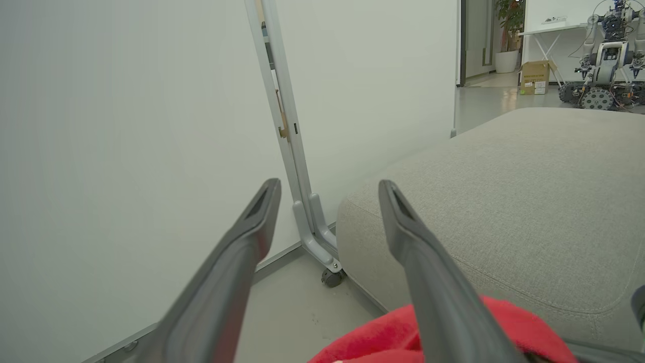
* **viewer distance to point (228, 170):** 70.3 centimetres
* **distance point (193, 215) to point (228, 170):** 15.4 centimetres
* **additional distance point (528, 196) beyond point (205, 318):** 40.1 centimetres
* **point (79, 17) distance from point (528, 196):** 94.2 centimetres
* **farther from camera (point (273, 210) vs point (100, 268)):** Point (100, 268)
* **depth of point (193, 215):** 67.3 centimetres
